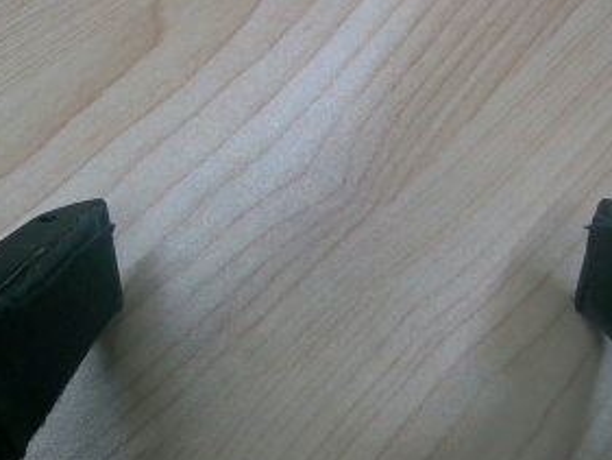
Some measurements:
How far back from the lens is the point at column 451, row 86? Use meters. Roughly 0.116 meters.
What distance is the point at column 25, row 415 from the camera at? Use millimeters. Roughly 62 millimeters.
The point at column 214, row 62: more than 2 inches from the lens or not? Yes.
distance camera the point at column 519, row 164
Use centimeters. Roughly 10.8 centimeters.
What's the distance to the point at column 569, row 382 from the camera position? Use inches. Roughly 3.6 inches.
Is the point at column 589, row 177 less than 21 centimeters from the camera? Yes.
